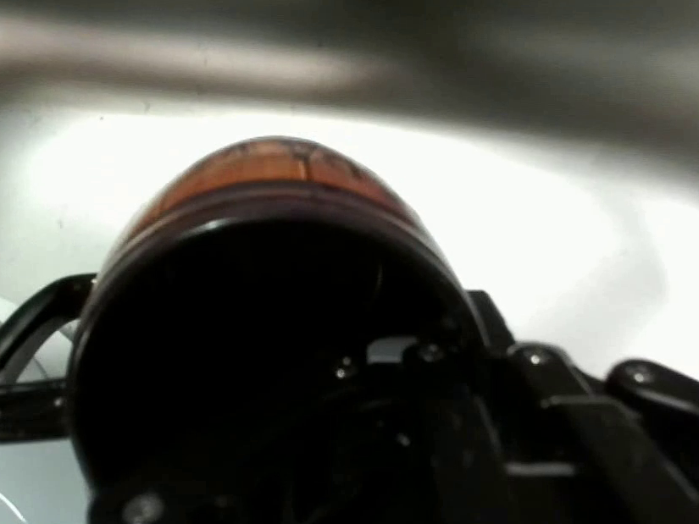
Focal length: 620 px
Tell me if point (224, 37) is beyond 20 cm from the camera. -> yes
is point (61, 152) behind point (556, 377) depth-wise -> yes
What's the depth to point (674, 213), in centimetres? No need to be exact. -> 22
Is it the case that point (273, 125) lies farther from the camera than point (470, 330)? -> yes
